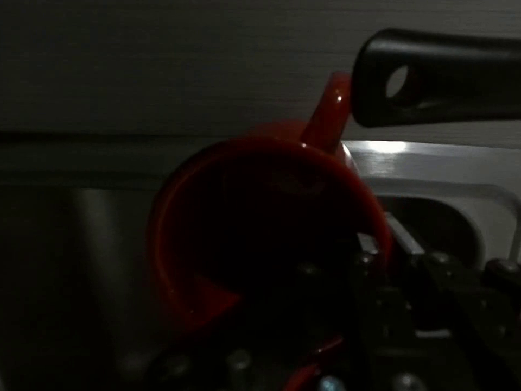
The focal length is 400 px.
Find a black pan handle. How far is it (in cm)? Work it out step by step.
Location: (493, 79)
Endpoints: (498, 38), (498, 120)
Size in pixels = 120 - 38 = 82 px
True size ≈ 2.5 cm
Distance from the camera = focal length × true size / size in pixels = 400 × 2.5 / 82 = 12.2 cm
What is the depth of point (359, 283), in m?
0.111
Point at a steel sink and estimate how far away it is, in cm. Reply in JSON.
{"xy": [467, 166], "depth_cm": 22.4}
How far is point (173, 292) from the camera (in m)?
0.161
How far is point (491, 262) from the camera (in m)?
0.132
